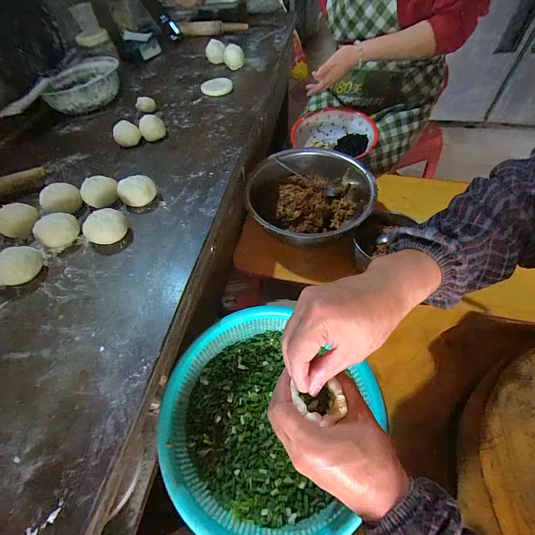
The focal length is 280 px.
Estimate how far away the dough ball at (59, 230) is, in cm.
42.8
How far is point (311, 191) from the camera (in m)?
0.599
